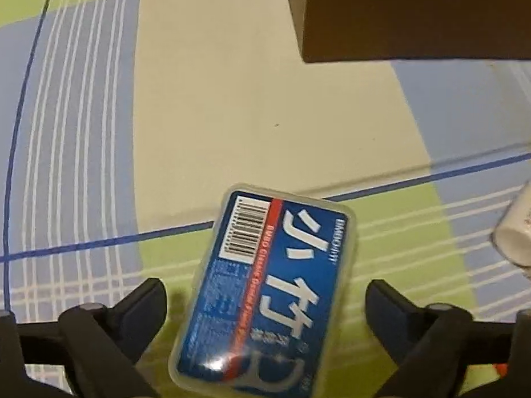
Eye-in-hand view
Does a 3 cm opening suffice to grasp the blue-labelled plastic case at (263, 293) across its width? Nope
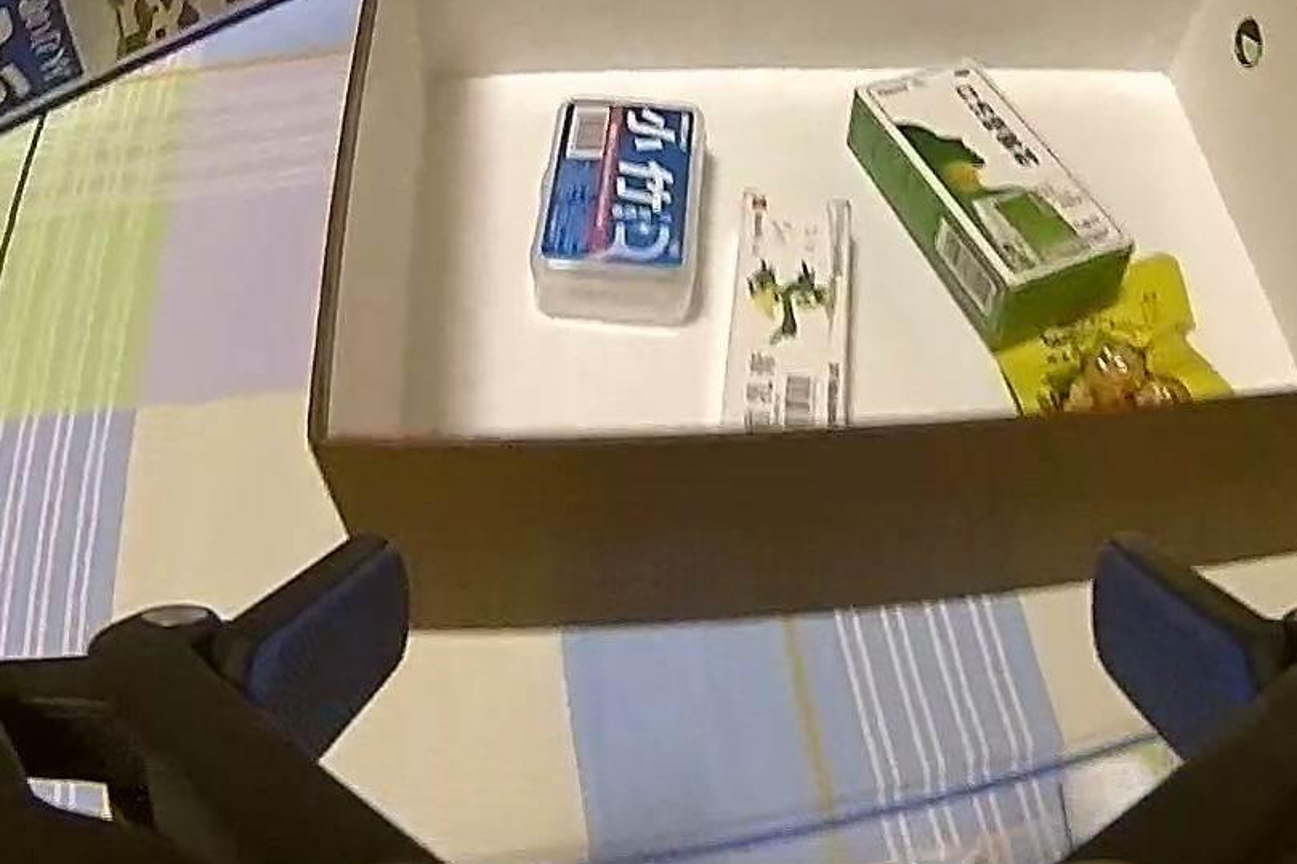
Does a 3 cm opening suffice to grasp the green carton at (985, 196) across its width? Nope
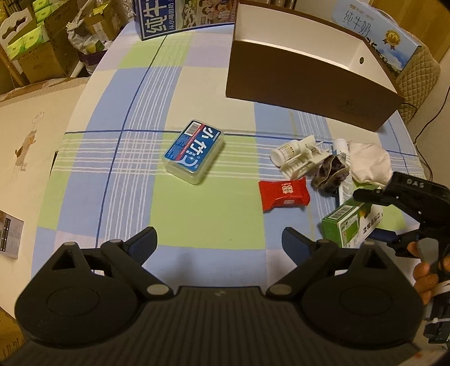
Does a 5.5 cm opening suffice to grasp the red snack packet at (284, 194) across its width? Yep
